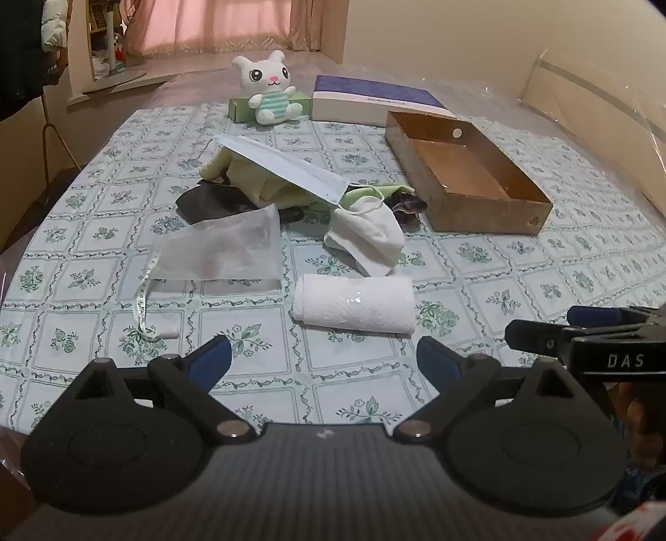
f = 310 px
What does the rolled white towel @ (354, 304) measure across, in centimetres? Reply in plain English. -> A gripper closing on the rolled white towel @ (354, 304) needs an opening of about 5.2 centimetres.
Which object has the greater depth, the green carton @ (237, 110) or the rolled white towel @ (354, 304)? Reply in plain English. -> For the green carton @ (237, 110) versus the rolled white towel @ (354, 304), the deeper object is the green carton.
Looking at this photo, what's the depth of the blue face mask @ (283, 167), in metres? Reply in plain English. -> The blue face mask @ (283, 167) lies at roughly 0.356 metres from the camera.
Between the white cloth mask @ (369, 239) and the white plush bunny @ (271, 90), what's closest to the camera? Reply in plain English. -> The white cloth mask @ (369, 239) and the white plush bunny @ (271, 90) differ in depth, and the closer of them is the white cloth mask.
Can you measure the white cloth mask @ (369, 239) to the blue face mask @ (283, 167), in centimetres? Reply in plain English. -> The distance separating the white cloth mask @ (369, 239) and the blue face mask @ (283, 167) is roughly 13.3 centimetres.
